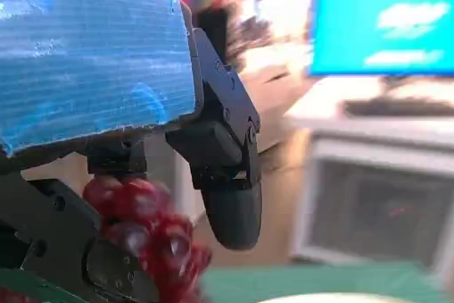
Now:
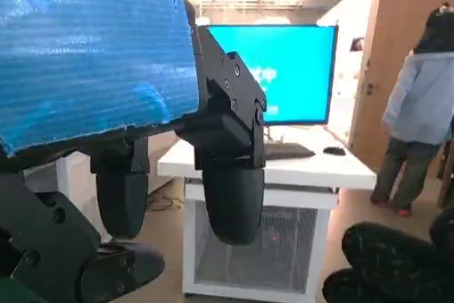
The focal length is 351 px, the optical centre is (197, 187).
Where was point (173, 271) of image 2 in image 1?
[280, 233]
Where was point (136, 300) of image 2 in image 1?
[243, 257]
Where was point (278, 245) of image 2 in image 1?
[407, 216]
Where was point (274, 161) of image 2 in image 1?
[419, 118]
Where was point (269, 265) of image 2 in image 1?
[393, 237]
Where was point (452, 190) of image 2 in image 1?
out of view
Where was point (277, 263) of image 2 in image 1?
[403, 236]
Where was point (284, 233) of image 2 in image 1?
[416, 204]
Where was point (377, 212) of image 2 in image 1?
out of view
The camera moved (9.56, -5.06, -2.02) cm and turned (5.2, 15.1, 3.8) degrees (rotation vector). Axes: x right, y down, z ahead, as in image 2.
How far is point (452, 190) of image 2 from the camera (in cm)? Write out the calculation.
Same point in image 1: out of view, so can't triangulate
Depth by eye: about 260.4 cm
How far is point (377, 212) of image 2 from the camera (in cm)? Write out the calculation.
Same point in image 1: out of view, so can't triangulate
Depth by eye: about 257.6 cm
